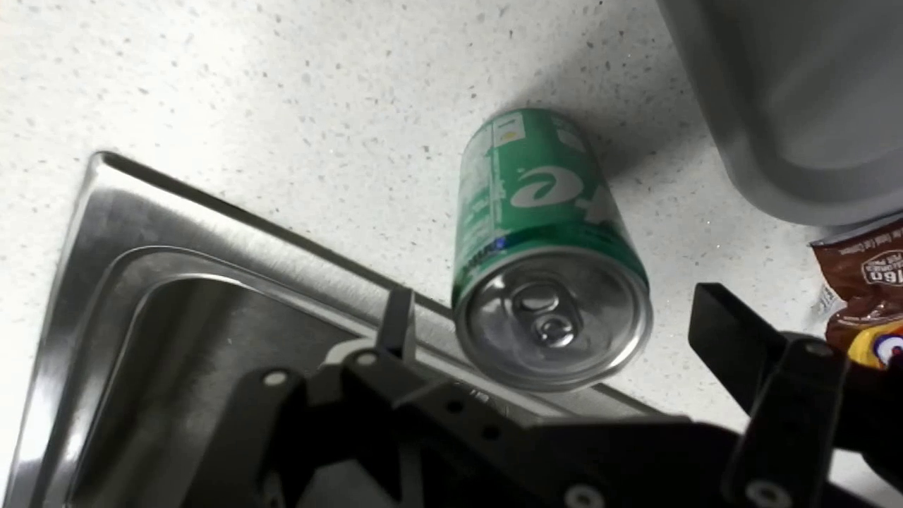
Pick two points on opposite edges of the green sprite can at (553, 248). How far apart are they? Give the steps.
Physical size ~ 4.8 cm
Edge pixels: (454, 263), (627, 237)
Size in the image = sqrt((627 - 454)**2 + (263 - 237)**2) = 175 px
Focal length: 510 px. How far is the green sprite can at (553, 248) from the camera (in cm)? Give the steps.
Depth = focal length * physical size / size in the image = 510 * 4.8 / 175 = 14.0 cm
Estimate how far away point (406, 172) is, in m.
0.233
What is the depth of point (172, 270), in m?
0.274
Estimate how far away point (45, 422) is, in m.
0.346
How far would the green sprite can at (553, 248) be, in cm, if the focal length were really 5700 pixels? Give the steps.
Depth = focal length * physical size / size in the image = 5700 * 4.8 / 175 = 156.3 cm
